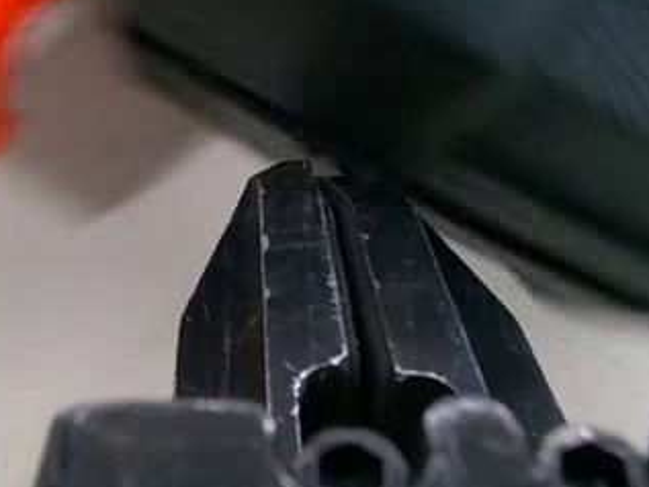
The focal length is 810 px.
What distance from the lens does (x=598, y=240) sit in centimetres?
7.7

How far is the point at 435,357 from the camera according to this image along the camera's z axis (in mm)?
65

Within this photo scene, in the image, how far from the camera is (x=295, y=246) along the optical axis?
0.239ft

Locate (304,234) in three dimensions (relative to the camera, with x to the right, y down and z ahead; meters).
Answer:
(-0.002, -0.001, 0.074)

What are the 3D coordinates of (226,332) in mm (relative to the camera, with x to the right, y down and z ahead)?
(-8, 7, 66)

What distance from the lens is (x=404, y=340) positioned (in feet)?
0.22

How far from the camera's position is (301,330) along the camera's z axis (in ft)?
0.21

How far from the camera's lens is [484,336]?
69 mm

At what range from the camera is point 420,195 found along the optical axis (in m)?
0.08

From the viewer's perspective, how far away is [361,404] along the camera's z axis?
0.07m

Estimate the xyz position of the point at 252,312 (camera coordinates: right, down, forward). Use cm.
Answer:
(-0.6, 0.5, 6.6)

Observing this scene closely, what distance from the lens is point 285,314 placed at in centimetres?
6.6
